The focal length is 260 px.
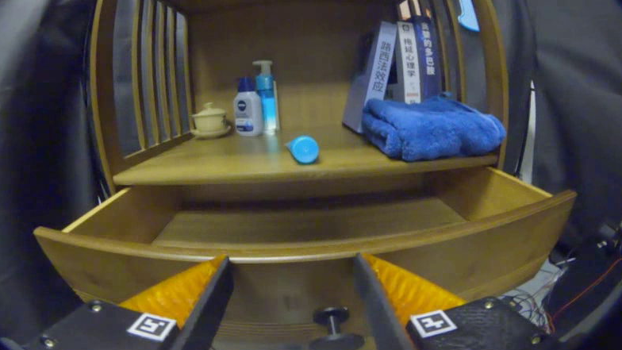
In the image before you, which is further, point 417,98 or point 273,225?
point 417,98

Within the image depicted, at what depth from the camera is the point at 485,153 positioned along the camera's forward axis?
280 millimetres

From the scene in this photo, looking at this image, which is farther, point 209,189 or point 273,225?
point 209,189

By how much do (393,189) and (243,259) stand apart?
381 millimetres

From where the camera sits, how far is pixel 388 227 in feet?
1.17

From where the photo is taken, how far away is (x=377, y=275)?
0.12 meters

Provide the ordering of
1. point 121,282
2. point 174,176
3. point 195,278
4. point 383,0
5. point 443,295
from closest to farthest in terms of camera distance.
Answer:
point 443,295 → point 195,278 → point 121,282 → point 174,176 → point 383,0

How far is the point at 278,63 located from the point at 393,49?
0.895ft

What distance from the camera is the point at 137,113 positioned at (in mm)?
332

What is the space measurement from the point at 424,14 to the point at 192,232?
2.063ft

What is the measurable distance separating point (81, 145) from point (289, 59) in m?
0.62

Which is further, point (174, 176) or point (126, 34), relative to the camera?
point (126, 34)

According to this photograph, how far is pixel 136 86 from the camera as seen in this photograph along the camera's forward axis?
314 mm

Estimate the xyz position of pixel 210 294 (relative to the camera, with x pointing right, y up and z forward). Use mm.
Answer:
(-43, -61, 97)

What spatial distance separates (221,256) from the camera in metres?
0.14

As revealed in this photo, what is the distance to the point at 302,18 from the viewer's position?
514 millimetres

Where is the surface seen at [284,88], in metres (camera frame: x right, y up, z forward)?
(-0.061, 0.232, 0.576)

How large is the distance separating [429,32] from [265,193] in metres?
0.46

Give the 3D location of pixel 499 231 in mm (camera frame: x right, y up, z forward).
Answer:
(140, -50, 151)

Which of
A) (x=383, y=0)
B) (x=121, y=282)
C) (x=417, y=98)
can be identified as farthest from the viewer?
(x=383, y=0)

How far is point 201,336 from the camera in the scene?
2.91 inches

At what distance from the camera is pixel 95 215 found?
0.20 meters

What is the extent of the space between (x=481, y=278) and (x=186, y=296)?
0.21 meters
